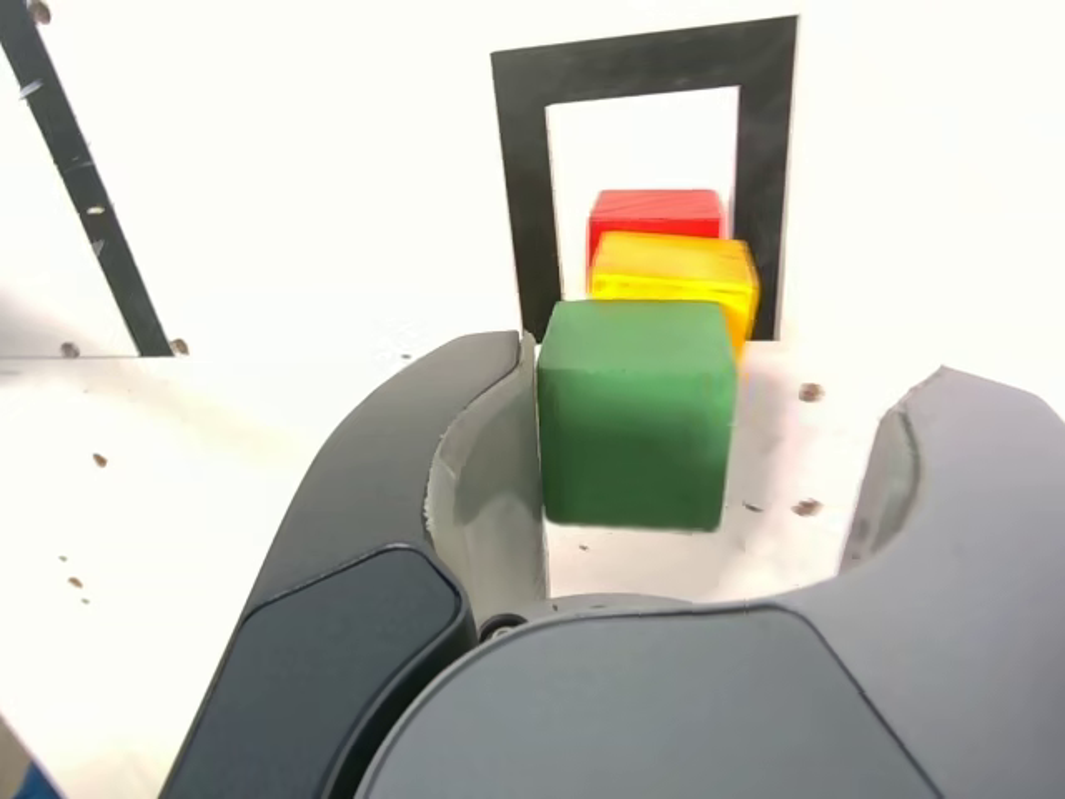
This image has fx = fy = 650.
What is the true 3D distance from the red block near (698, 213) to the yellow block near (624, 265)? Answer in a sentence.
The 3D distance between the red block near (698, 213) and the yellow block near (624, 265) comes to 4.3 cm.
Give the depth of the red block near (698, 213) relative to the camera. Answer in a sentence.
Along the camera's viewing axis, the red block near (698, 213) is 18.9 cm out.
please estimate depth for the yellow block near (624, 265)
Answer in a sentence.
The distance between the lens and the yellow block near (624, 265) is 16.2 cm.
